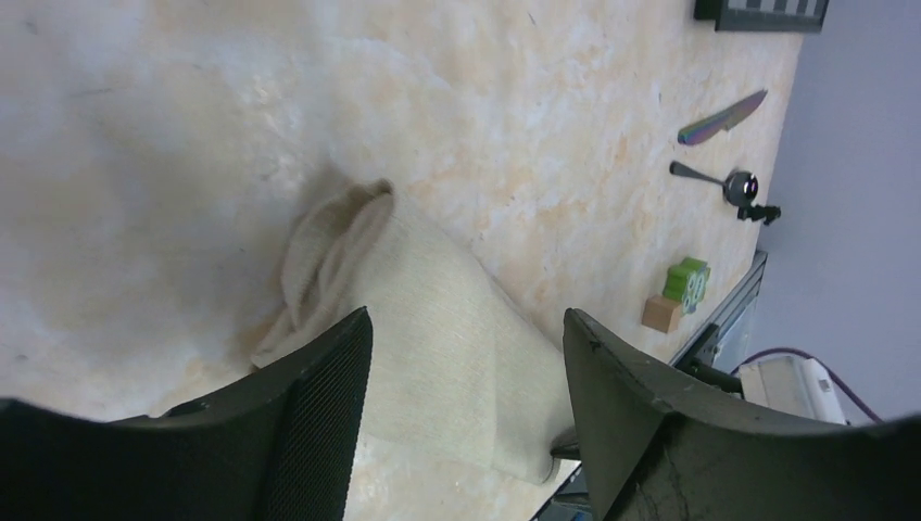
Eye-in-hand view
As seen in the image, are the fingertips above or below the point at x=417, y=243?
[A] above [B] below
B
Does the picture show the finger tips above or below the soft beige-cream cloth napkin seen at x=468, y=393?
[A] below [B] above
B
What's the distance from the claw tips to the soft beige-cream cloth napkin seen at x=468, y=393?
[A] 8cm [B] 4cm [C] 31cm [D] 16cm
A
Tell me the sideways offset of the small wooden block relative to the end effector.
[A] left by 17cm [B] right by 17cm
B
